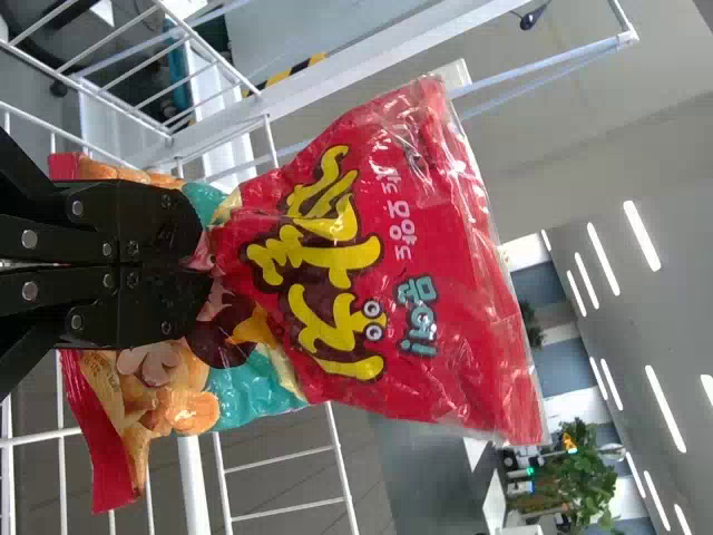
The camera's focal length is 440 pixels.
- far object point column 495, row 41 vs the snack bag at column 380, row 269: Point column 495, row 41
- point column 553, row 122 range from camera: 121 centimetres
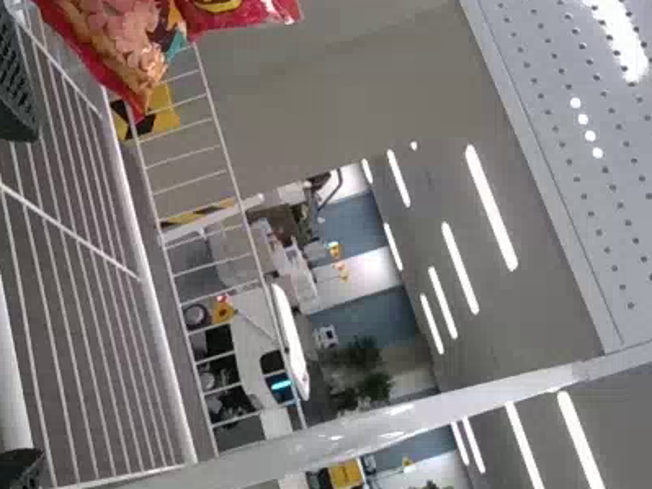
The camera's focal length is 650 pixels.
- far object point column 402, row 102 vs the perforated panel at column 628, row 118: Point column 402, row 102
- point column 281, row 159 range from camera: 225 centimetres
